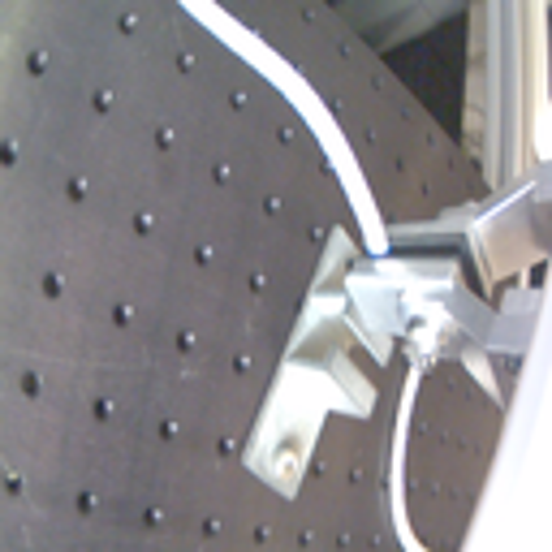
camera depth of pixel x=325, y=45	205 millimetres.
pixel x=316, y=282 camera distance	195 millimetres.
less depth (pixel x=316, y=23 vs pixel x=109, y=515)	Pixel x=109, y=515.
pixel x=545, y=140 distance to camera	433 millimetres.
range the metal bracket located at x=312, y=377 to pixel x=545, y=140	411 millimetres.
